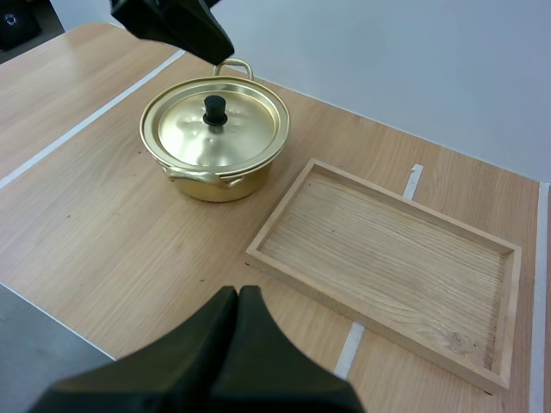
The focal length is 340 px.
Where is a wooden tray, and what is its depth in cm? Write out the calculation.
Pixel: (429, 281)
Edges: (281, 202), (514, 325)
Apparent span = √((514 − 281)² + (325 − 202)²) = 263 px
True span ≈ 25.8 cm
Depth = focal length × true span ÷ apparent span = 340 × 25.8 ÷ 263 = 33.4 cm
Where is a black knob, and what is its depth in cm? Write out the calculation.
Pixel: (215, 116)
Edges: (215, 95), (215, 126)
Apparent span = 126 − 95 = 31 px
True span ≈ 3.2 cm
Depth = focal length × true span ÷ apparent span = 340 × 3.2 ÷ 31 = 35.1 cm
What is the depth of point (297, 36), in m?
0.48
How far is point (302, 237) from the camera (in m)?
0.37
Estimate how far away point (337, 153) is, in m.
0.47
